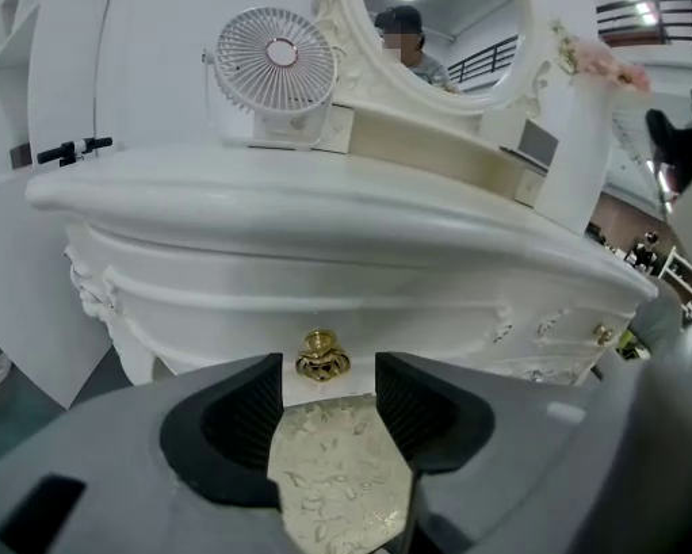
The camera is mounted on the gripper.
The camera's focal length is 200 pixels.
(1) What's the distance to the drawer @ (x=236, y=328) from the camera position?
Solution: 10.9 cm
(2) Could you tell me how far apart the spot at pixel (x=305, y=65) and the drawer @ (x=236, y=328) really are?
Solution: 28.0 cm
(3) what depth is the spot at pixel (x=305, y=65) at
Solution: 16.2 cm
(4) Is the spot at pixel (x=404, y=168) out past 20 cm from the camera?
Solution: yes
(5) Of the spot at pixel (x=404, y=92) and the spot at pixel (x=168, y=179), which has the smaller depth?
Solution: the spot at pixel (x=168, y=179)
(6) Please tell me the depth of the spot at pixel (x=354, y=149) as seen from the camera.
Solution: 32.8 cm
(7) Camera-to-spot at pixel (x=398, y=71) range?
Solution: 29.7 cm
